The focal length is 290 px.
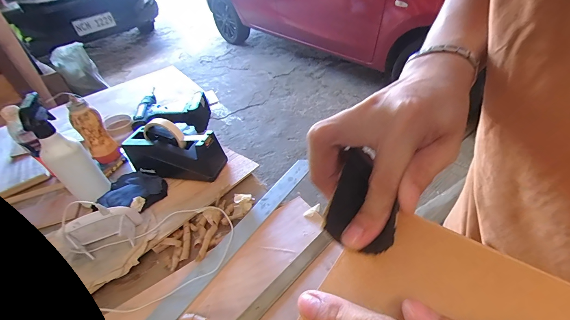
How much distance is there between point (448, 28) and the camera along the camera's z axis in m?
0.28

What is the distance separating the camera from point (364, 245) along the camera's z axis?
174 millimetres

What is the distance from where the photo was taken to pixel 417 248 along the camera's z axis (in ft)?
0.56

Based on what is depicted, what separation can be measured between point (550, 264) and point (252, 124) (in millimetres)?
1944

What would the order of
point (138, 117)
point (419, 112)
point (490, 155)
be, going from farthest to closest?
point (138, 117)
point (490, 155)
point (419, 112)

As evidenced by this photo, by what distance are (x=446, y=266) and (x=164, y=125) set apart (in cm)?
56.7

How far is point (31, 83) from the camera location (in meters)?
1.50

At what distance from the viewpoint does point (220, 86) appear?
2604mm

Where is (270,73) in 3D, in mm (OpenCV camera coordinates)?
(-130, -806, 2661)

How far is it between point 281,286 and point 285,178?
8.95 inches

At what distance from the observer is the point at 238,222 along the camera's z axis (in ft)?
1.78

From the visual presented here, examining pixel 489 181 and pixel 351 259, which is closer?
pixel 351 259

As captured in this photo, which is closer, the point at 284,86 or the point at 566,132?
the point at 566,132

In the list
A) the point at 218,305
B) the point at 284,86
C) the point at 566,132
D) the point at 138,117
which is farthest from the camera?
the point at 284,86

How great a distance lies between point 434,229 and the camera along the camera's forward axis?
17.7 centimetres

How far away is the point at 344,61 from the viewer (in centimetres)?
249.1

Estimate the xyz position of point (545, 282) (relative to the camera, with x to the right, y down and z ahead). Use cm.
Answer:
(14.3, 6.8, 15.7)

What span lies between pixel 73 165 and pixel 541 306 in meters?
0.69

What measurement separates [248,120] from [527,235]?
1997mm

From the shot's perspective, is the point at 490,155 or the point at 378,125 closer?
the point at 378,125

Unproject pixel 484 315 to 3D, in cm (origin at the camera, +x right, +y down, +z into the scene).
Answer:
(9.9, 7.7, 14.2)

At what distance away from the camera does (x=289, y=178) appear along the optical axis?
0.60 meters

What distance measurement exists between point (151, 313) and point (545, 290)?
0.47 m
